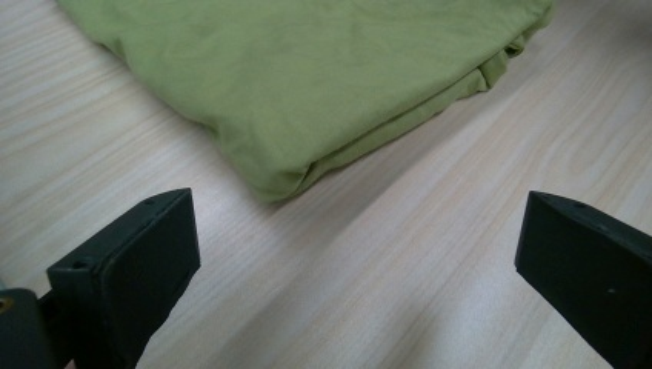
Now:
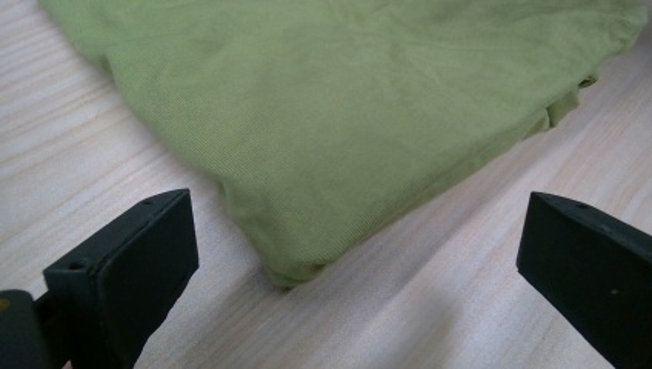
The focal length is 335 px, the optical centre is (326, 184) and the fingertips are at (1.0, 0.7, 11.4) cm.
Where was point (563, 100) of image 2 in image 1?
[493, 63]
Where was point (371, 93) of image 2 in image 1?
[333, 58]
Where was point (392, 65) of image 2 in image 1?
[352, 39]
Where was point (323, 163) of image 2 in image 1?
[293, 104]
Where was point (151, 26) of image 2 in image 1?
[154, 17]
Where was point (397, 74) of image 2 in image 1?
[355, 45]
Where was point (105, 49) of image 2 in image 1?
[118, 34]
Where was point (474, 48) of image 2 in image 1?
[418, 24]
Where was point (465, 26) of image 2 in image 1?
[412, 9]
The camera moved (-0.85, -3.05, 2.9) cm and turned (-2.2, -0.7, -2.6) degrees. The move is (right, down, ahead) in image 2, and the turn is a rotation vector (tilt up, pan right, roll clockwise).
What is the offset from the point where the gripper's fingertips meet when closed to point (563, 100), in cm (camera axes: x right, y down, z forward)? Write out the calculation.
Match in image 1: (493, 63)
Lens distortion: small
With the camera's turn undone = (493, 63) rotated by (2.2, 0.7, 2.6) degrees = (506, 55)
Parallax in x = 506 - 563 = -57 px
Pixels from centre = 506 - 326 = 180 px
Depth = (focal length * move right - pixels from centre * move ahead) / parallax = (335 * (-0.85) - 180 * 2.9) / (-57) = (-284.75 - 522) / (-57) = -806.75 / (-57) = 14.2 cm
Right of the camera: about 10.2 cm
Down from the camera: about -3.6 cm
From the fingertips = (right, down, depth) - fingertips = (10.2, -3.6, 14.2) - (1.0, 0.7, 11.4) = (9.2, -4.3, 2.8) cm
Between the fingers? no
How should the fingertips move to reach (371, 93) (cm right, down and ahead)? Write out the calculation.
Match in image 1: (333, 58)
Lens distortion: small
With the camera's turn undone = (333, 58) rotated by (2.2, 0.7, 2.6) degrees = (343, 44)
Parallax in y = 44 - 93 = -49 px
Pixels from centre = 44 - 184 = -140 px
Depth = (focal length * move down - pixels from centre * move ahead) / parallax = (335 * (-3.05) - (-140) * 2.9) / (-49) = (-1021.75 - (-406)) / (-49) = -615.75 / (-49) = 12.6 cm
Right of the camera = (x - centre x) * depth / focal length = (371 - 326) * 12.6 / 335 = 1.7 cm
Down from the camera = (y - centre y) * depth / focal length = (93 - 184) * 12.6 / 335 = -3.4 cm
From the fingertips = (right, down, depth) - fingertips = (1.7, -3.4, 12.6) - (1.0, 0.7, 11.4) = (0.7, -4.1, 1.2) cm
Between the fingers? no
